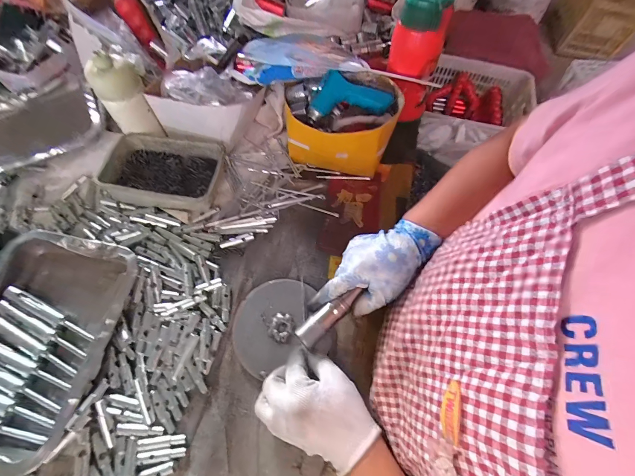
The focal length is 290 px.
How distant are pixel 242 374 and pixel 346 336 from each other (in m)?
0.137

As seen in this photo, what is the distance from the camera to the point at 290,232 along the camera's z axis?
1.474 ft

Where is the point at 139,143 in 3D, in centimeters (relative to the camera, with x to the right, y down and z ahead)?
(-30.2, -16.1, 49.3)

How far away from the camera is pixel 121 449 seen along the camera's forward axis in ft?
1.047

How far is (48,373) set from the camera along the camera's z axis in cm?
35.3

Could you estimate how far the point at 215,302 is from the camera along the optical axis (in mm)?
394

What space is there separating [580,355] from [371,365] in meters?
0.241

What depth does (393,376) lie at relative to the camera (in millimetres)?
286

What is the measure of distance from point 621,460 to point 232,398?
1.084 ft

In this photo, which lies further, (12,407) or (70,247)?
(70,247)

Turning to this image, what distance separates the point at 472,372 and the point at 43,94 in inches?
29.57

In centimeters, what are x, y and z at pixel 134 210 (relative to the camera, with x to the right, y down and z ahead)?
(-29.4, -4.4, 46.7)

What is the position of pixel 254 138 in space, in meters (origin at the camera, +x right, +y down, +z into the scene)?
(-0.124, -0.193, 0.567)

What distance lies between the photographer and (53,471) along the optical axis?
31.6 cm

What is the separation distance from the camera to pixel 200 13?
1.947 feet

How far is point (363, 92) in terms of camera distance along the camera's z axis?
446 millimetres

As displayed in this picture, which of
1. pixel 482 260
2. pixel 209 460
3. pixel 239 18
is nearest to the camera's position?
pixel 482 260

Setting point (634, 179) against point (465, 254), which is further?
point (465, 254)

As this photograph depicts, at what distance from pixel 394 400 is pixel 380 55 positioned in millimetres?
632

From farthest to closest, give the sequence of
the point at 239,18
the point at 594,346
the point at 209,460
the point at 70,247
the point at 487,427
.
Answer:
the point at 239,18 → the point at 70,247 → the point at 209,460 → the point at 487,427 → the point at 594,346

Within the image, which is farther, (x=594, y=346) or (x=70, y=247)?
(x=70, y=247)

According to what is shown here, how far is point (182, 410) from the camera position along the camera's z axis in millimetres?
339

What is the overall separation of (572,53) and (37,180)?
2944 mm
